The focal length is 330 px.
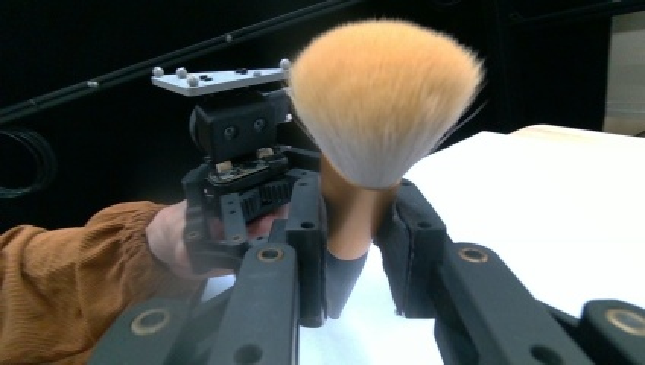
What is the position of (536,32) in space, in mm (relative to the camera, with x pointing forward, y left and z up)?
(1128, -741, 519)

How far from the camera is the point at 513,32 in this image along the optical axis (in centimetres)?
119.0

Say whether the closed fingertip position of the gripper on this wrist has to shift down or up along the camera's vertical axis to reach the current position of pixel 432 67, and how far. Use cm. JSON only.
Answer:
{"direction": "up", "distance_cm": 3.0}

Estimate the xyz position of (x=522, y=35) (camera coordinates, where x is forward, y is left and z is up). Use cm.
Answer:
(116.5, -71.7, 52.5)

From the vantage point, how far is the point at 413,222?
78 millimetres

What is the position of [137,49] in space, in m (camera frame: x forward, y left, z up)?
(1.037, 0.580, 0.423)

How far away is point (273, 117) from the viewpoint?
20.9 cm

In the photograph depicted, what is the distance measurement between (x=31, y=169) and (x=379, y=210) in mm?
1343

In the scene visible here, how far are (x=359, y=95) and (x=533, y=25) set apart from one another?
138.0 cm

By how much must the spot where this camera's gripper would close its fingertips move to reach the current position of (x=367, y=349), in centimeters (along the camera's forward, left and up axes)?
(14.4, -2.7, -12.1)

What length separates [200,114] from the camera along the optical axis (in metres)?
0.19

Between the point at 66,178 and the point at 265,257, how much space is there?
1.31 meters

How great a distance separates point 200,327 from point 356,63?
58 millimetres

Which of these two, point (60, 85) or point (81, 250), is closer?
point (81, 250)

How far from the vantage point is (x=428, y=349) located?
0.787ft

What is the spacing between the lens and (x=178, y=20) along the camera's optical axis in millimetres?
1050

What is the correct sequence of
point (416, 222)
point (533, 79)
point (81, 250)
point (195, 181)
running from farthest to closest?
point (533, 79) > point (81, 250) > point (195, 181) > point (416, 222)

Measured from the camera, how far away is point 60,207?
3.621 ft

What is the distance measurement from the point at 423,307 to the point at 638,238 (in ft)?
0.97

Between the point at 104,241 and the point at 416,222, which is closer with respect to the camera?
the point at 416,222

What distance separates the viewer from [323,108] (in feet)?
0.22

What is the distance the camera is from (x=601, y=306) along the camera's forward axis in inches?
2.22

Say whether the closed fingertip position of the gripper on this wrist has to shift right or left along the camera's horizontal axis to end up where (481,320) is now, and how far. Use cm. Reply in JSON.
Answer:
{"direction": "right", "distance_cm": 1.7}

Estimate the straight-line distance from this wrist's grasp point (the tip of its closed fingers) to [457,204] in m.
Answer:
0.32

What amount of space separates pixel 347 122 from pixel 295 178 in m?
0.14

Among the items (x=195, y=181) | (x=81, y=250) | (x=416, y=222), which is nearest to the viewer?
(x=416, y=222)

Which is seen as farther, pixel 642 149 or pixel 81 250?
pixel 642 149
